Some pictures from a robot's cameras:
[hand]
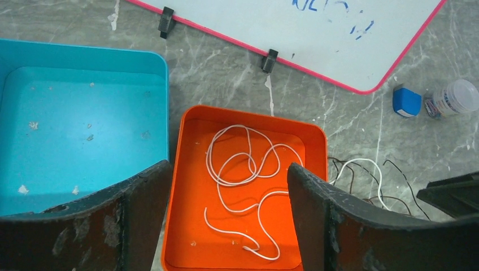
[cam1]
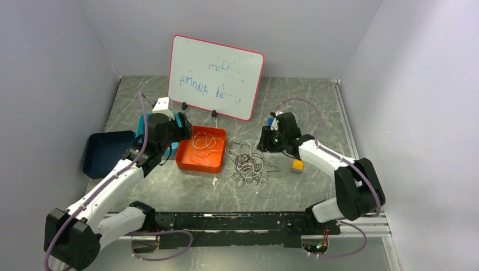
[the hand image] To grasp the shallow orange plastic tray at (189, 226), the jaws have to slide left.
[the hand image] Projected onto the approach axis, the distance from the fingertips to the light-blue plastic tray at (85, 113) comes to 13cm.
